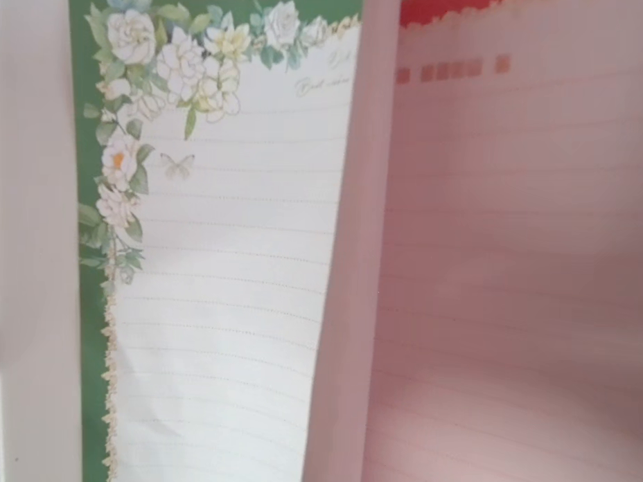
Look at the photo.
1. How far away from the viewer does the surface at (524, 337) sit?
Roughly 12.4cm from the viewpoint.
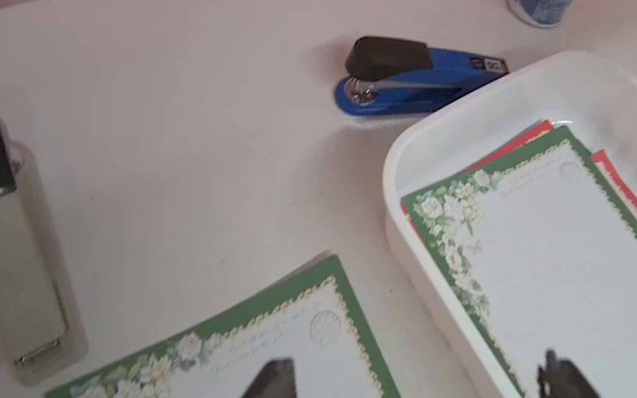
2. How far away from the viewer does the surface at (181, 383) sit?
Roughly 33.8cm from the viewpoint.
